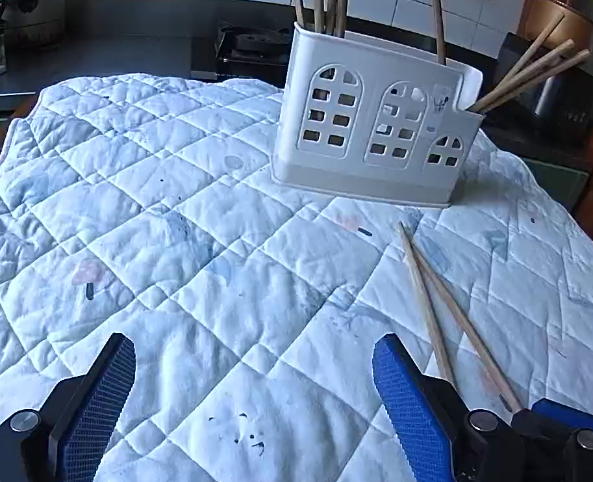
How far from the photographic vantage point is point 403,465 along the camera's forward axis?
17.6 centimetres

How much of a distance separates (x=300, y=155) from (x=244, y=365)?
8.04 inches

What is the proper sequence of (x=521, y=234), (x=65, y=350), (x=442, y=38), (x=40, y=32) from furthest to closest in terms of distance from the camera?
1. (x=40, y=32)
2. (x=521, y=234)
3. (x=442, y=38)
4. (x=65, y=350)

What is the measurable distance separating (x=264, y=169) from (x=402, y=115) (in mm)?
141

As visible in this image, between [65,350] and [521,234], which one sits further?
[521,234]

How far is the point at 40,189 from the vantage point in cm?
29.0

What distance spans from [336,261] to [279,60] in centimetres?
65.0

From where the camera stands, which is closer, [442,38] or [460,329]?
[460,329]

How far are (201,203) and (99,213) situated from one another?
0.08 m

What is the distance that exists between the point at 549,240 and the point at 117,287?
444 millimetres

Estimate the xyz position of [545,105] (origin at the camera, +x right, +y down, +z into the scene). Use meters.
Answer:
(0.670, -0.350, 0.868)

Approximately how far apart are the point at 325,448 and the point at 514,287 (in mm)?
235

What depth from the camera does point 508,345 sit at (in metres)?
0.26

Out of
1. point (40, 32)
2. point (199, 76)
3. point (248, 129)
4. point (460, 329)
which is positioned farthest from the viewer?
point (40, 32)

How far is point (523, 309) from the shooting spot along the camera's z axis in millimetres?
297

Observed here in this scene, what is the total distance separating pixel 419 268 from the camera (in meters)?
0.30

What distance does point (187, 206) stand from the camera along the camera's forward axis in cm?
31.2

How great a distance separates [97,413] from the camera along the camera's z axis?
0.263 feet

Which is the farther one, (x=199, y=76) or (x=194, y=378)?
(x=199, y=76)

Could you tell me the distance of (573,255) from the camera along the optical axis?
39.4cm

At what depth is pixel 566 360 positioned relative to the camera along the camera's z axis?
25.6 centimetres

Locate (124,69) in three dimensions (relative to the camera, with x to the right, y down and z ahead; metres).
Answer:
(-0.318, -0.324, 0.657)

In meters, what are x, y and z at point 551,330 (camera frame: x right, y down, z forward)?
(0.216, 0.075, 0.282)
